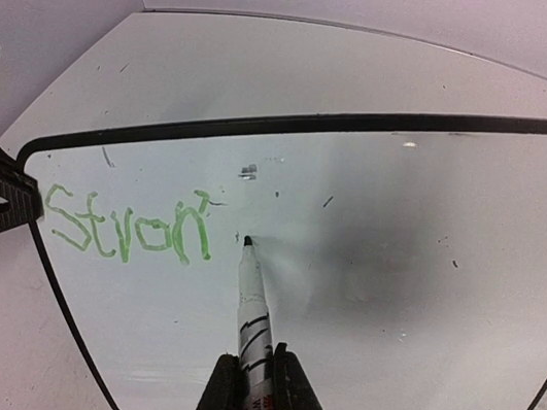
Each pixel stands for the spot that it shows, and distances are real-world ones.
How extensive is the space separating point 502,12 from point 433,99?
20.8 cm

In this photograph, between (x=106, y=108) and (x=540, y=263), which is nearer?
(x=540, y=263)

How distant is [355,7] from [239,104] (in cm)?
28.2

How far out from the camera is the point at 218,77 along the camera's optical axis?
0.470 metres

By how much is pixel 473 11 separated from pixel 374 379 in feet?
1.710

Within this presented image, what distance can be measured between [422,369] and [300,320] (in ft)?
0.256

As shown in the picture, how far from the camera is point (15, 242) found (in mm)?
352

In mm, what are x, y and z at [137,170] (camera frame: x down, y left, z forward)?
(-13, 54, 133)

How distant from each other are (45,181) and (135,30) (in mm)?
601

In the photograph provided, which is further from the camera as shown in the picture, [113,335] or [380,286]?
[113,335]

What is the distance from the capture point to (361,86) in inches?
16.78

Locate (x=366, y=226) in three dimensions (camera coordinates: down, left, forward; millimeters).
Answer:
(8, -36, 136)

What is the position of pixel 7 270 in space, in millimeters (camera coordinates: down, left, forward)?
(81, 310, 331)

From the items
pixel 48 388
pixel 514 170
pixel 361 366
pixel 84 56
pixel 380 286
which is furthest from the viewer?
pixel 84 56

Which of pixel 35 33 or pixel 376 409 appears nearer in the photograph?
pixel 376 409

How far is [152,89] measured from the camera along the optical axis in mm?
479

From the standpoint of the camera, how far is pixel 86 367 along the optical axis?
10.55 inches

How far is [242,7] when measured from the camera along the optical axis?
1.991 feet

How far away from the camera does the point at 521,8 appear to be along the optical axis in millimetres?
377

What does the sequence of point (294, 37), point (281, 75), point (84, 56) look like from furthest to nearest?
point (84, 56) → point (294, 37) → point (281, 75)

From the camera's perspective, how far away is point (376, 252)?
14.0 centimetres

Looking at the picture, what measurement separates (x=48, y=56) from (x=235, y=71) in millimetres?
380

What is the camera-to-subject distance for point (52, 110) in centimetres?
49.5
